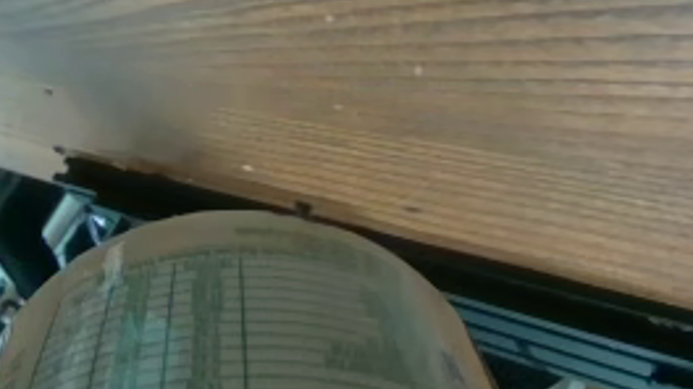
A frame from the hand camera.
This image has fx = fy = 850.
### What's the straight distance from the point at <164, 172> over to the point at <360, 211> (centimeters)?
14.1

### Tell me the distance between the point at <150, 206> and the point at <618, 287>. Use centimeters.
26.5

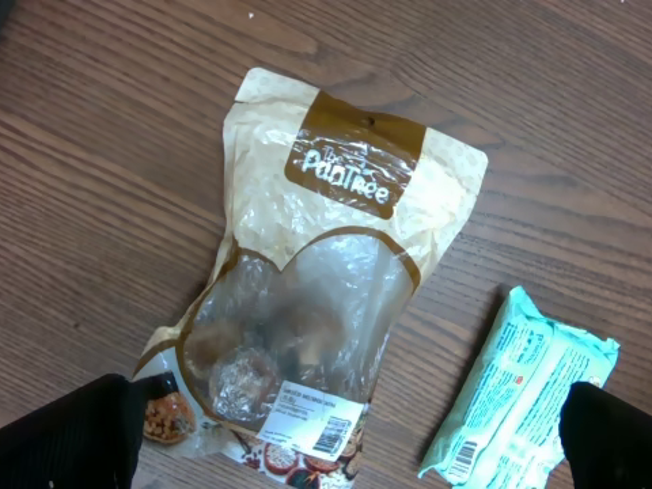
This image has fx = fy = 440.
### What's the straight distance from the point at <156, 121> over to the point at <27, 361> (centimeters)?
16.2

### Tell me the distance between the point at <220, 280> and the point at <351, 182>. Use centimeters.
9.0

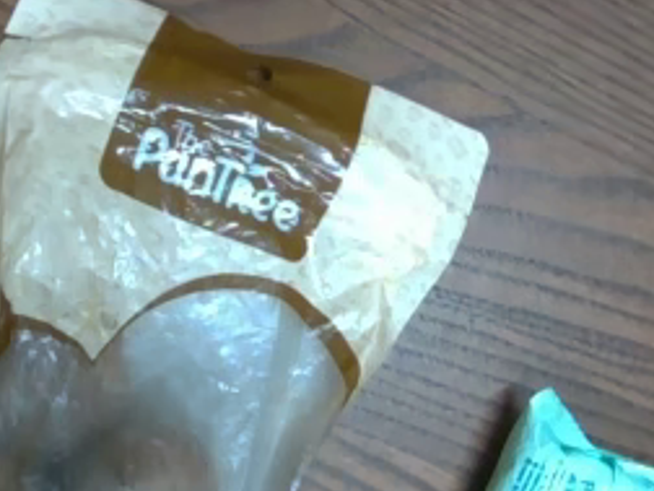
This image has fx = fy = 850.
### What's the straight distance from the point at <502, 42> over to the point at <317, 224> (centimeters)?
9.2

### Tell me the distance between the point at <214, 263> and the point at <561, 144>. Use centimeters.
12.7

